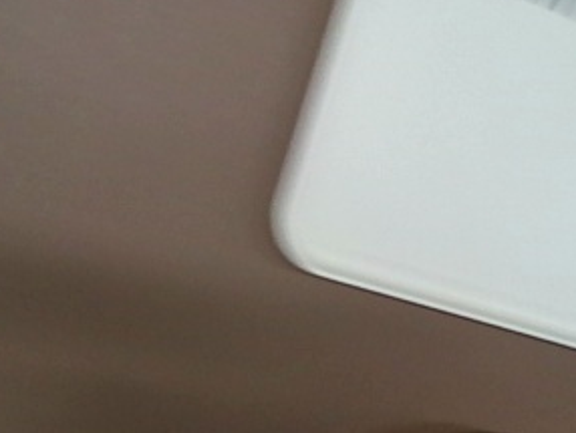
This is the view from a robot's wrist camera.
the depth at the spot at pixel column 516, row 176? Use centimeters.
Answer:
47.2 cm
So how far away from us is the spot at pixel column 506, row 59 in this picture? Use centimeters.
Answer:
46.2 cm
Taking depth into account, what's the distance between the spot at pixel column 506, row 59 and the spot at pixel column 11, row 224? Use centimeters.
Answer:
29.1 cm
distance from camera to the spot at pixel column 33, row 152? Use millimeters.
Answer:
403 mm
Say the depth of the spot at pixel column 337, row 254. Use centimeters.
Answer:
44.8 cm
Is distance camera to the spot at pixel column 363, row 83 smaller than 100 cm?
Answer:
yes
